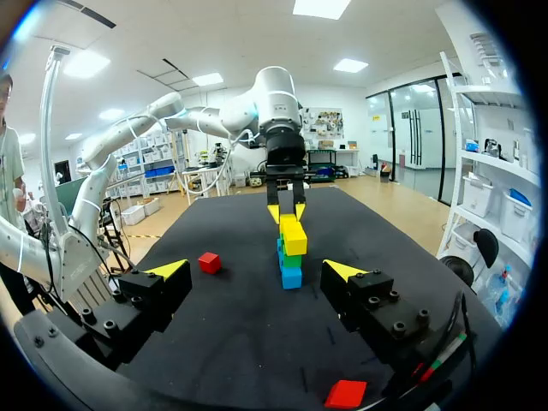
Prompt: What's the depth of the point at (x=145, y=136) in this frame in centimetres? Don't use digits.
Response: three hundred ninety-one centimetres

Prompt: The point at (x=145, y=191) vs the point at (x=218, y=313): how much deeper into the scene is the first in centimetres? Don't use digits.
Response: three hundred fifty-five centimetres

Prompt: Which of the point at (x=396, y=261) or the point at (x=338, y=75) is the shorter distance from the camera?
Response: the point at (x=396, y=261)

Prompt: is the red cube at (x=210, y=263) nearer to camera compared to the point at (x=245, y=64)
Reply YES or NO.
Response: YES

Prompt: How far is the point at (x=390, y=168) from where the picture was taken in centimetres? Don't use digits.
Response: three hundred sixty-seven centimetres

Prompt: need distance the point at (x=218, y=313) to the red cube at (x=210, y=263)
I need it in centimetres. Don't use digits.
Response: eleven centimetres

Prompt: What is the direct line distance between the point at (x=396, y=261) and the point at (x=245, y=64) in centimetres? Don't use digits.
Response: three hundred seventy-nine centimetres

